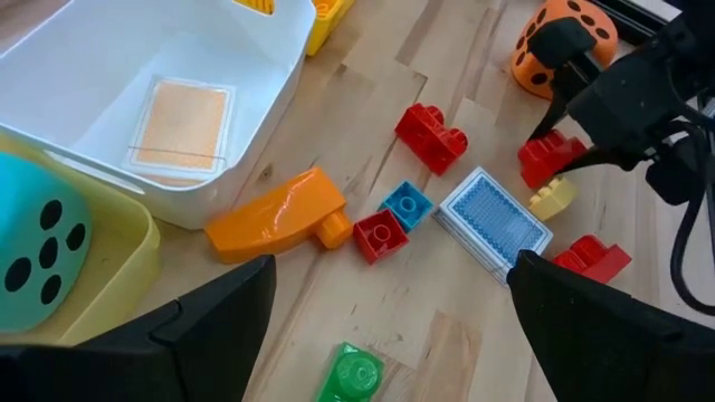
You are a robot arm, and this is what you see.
Q1. If a torch held at the camera lights two identical objects, which ends up lit more strongly, the teal die at (46, 218) or the red two-stud block at (438, 144)?
A1. The teal die

Q2. Suppose the teal die at (46, 218) gets carried past the red two-stud block at (438, 144) to its far side. Would it go right or left across the image?
A2. Right

Q3. Scanning upward from the bottom edge of the image, which of the red two-stud block at (438, 144) or the small red block at (378, 233) do you hit first?
A3. The small red block

Q4. To keep the teal die at (46, 218) in view, which half of the photo should you cover, the left or right?
A4. Right

